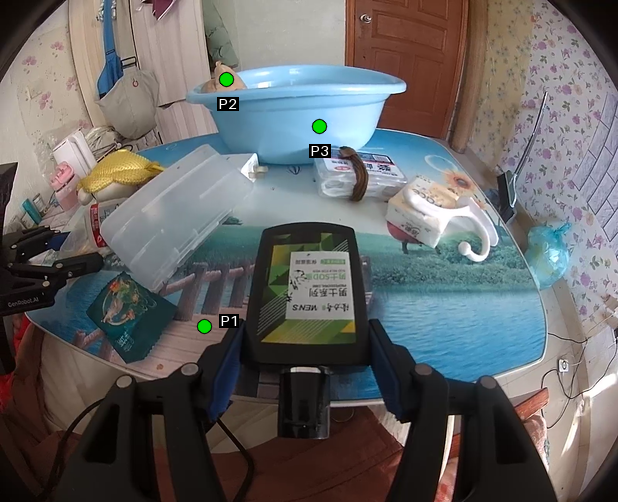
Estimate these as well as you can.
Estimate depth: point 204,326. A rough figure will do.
13 cm, roughly.
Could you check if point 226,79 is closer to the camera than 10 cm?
no
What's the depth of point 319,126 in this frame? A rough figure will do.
It's 19 cm away.
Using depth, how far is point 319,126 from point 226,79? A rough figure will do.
Approximately 12 cm.
